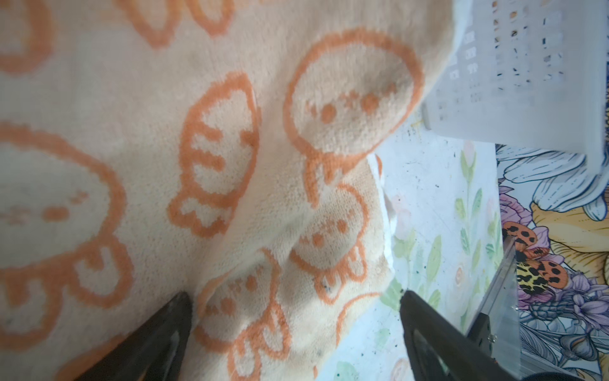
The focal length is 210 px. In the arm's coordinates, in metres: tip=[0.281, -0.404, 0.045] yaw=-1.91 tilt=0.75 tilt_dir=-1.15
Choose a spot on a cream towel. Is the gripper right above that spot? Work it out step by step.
Cream towel: at (195, 122)
Spot straight below the gripper: (288, 301)
Offset right in the image ~ -0.038 m
Offset up in the image ~ 0.075 m
Image right, in the arm's axes = (cos(yaw), sin(yaw)) = (cos(-1.91), sin(-1.91)) = (-0.333, -0.943)
Image up, in the arm's axes = (-sin(yaw), cos(yaw)) = (0.943, -0.333)
Move = offset right * image right + offset up * image up = -0.038 * (-0.333, -0.943) + 0.075 * (0.943, -0.333) = (0.083, 0.011) m
New position = tip + move = (0.281, -0.404) + (0.083, 0.011) = (0.364, -0.393) m
Distance to move = sqrt(0.083**2 + 0.011**2) = 0.084 m
Lined up (within 0.02 m)? 0.084 >= 0.02, so no
